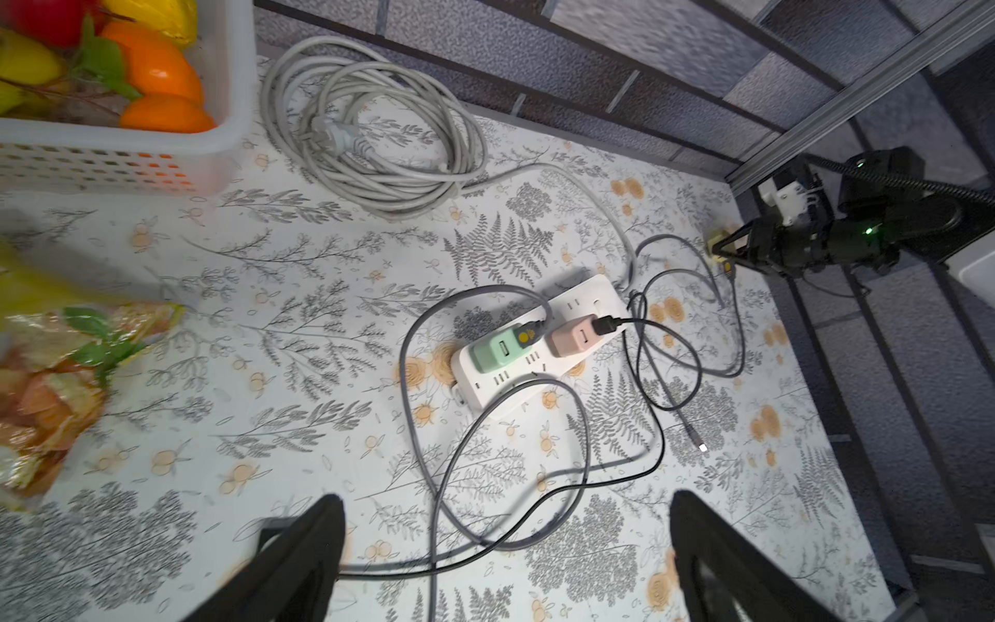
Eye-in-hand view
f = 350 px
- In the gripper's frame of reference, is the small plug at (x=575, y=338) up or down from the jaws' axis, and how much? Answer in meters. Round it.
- Down by 0.09 meters.
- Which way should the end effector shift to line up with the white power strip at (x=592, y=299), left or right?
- Right.
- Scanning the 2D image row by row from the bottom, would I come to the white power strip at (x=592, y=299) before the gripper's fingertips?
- No.
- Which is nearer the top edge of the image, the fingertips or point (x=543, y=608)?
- The fingertips.
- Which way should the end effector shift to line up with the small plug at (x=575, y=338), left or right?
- Right.
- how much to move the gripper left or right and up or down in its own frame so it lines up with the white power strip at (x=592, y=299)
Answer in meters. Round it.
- Right by 0.11 meters and down by 0.09 meters.
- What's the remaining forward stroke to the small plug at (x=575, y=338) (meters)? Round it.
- 0.23 meters.
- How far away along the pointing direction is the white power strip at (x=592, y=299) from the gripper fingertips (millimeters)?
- 321 millimeters.
